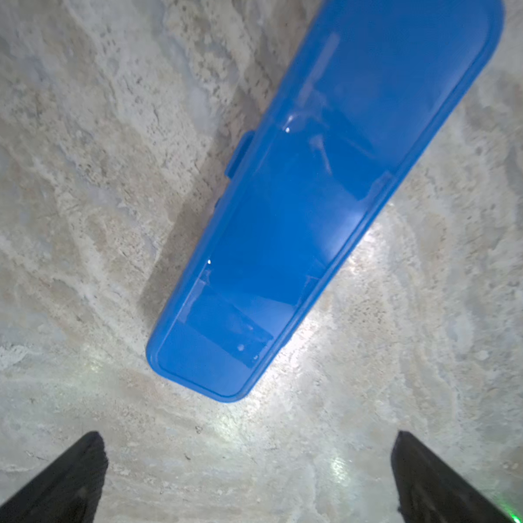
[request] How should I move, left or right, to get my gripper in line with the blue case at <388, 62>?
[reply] Right!
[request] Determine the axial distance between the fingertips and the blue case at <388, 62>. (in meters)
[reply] Close to 0.048 m.
